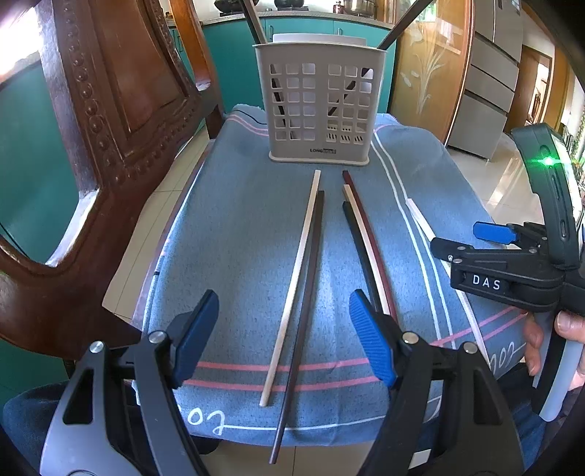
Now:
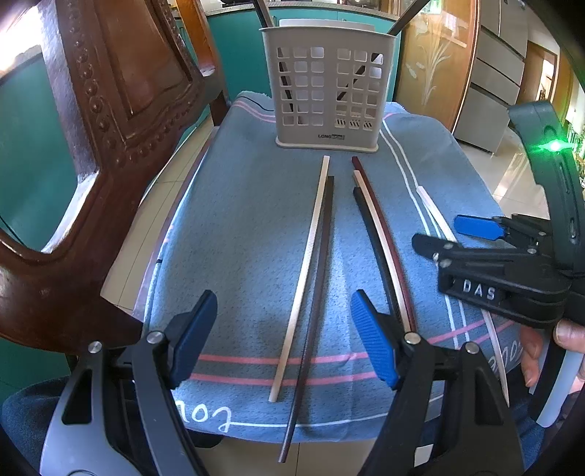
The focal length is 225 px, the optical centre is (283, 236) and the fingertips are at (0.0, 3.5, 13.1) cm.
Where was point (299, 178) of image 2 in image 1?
[291, 192]
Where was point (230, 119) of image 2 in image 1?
[225, 133]
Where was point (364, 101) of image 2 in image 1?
[355, 116]
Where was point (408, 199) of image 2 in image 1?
[398, 213]
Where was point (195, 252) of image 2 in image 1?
[191, 266]
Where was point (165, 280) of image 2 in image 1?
[163, 291]
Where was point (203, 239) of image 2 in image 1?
[199, 252]
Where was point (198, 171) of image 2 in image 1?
[194, 185]
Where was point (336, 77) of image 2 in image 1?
[327, 92]
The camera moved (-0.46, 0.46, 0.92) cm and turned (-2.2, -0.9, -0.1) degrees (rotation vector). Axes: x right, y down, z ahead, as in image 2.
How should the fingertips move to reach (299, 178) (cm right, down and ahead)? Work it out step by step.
Match in image 1: (291, 192)
Lens distortion: small
Without the rotation = (291, 192) rotated by (2.2, 0.9, 0.1) degrees = (295, 183)
Parallax in y = 183 - 178 = 5 px, too small to triangulate
Depth by eye ≈ 23.2 cm
Right of the camera = (x - centre x) × depth / focal length = (299 - 283) × 23.2 / 225 = 1.6 cm
Down from the camera = (y - centre y) × depth / focal length = (178 - 236) × 23.2 / 225 = -6.0 cm
From the fingertips = (right, down, depth) - fingertips = (1.6, -6.0, 23.2) - (0.0, 3.5, 13.1) = (1.6, -9.5, 10.1) cm
Would closing now pinch that exact spot? no
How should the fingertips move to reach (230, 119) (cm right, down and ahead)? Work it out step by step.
Match in image 1: (225, 133)
Lens distortion: too large to triangulate
Depth by eye ≈ 27.3 cm
Right of the camera ≈ -7.3 cm
Down from the camera ≈ -16.1 cm
From the fingertips = (right, down, depth) - fingertips = (-7.3, -16.1, 27.3) - (0.0, 3.5, 13.1) = (-7.3, -19.6, 14.2) cm
Would closing now pinch that exact spot? no
